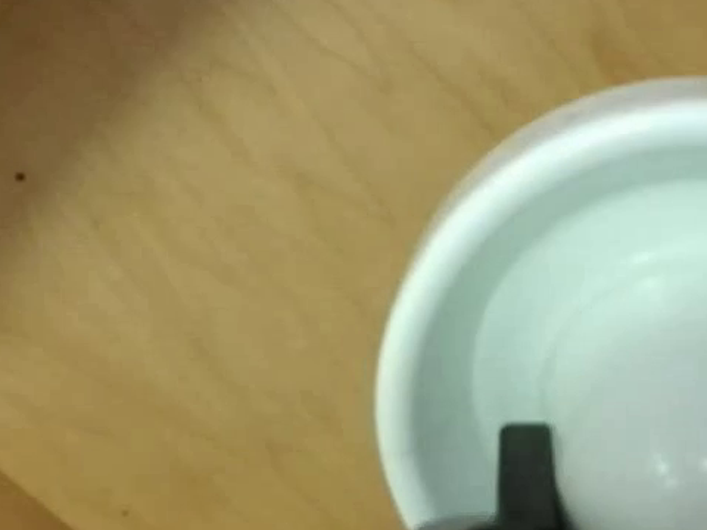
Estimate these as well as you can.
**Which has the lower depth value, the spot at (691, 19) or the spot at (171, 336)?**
spot at (691, 19)

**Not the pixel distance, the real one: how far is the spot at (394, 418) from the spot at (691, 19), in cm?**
16.0

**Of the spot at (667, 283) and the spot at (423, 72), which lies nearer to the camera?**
spot at (667, 283)

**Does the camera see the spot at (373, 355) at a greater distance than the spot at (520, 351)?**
Yes

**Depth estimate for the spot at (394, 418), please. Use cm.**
19.2

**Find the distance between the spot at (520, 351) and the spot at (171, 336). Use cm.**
19.4

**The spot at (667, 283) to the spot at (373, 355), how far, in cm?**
18.1

